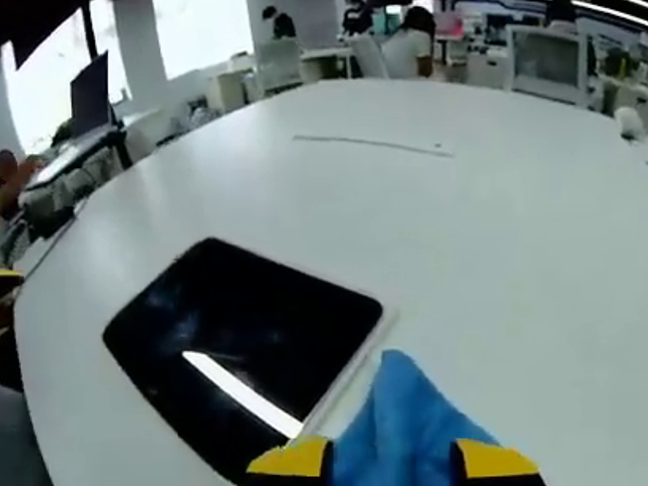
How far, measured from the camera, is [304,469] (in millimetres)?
77

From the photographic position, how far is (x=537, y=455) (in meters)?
0.12

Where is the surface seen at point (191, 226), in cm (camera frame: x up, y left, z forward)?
(2.5, 16.6, 39.8)

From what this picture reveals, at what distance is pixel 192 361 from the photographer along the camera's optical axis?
0.724ft

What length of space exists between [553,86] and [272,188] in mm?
1732

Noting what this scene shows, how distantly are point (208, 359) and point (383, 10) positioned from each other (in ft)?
13.71

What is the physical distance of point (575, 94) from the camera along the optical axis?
126.5 cm

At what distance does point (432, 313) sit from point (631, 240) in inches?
9.89

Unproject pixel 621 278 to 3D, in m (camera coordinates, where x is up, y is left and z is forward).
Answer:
(-0.021, -0.258, 0.208)

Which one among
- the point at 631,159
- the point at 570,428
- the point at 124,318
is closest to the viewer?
the point at 570,428

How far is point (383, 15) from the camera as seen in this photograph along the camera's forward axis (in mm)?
3225

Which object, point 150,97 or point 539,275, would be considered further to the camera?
point 150,97

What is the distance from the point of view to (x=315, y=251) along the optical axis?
0.998ft

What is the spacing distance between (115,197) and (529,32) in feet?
6.12

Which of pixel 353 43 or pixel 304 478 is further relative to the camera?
pixel 353 43

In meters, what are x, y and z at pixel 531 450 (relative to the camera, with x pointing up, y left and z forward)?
(-0.109, -0.109, 0.129)

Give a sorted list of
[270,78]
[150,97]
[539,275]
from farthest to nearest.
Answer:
[150,97], [270,78], [539,275]

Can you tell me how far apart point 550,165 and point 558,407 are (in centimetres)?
37.7

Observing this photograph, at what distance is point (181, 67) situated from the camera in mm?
4290

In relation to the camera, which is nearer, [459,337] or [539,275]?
[459,337]

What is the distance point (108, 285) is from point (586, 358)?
18.30 inches

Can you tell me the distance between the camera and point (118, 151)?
957 millimetres

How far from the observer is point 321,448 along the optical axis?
8.7cm
